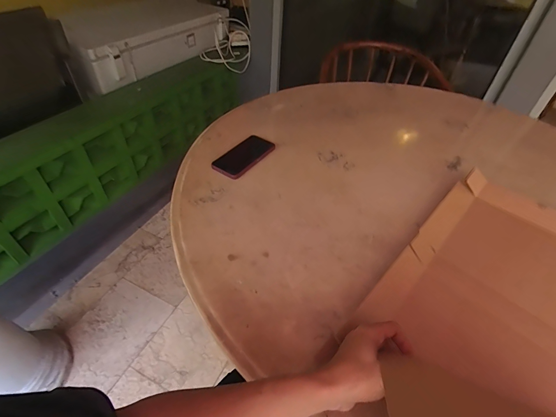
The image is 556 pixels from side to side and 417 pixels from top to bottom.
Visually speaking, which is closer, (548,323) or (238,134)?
(548,323)

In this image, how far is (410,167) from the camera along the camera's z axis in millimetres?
767

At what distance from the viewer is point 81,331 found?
1189 millimetres

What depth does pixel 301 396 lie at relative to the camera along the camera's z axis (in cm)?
31.6

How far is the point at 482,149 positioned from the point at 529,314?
0.51 m

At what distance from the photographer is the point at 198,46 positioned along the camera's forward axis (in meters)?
2.02

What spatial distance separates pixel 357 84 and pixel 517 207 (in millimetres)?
718

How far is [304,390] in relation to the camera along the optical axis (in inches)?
12.53

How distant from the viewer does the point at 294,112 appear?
917 mm

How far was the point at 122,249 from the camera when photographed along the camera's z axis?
1.46m

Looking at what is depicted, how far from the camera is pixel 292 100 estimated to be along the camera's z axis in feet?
3.15

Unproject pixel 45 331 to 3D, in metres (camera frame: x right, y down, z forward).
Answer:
(-0.921, 0.486, 1.182)

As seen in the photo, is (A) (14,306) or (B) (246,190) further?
(A) (14,306)

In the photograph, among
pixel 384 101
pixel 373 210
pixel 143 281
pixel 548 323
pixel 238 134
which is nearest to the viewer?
pixel 548 323

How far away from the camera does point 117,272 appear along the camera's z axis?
4.536ft

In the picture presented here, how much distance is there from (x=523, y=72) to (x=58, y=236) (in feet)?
8.02

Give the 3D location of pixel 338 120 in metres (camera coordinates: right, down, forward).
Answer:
(0.186, -0.269, 0.916)

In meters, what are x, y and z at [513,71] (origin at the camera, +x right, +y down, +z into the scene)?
(1.212, -0.707, 1.538)

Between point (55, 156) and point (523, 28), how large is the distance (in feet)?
7.29

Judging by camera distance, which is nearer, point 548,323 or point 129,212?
point 548,323

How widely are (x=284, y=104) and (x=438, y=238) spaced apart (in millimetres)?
613

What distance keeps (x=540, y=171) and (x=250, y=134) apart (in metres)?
0.79

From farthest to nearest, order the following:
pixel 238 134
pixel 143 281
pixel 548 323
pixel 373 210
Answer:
pixel 143 281, pixel 238 134, pixel 373 210, pixel 548 323
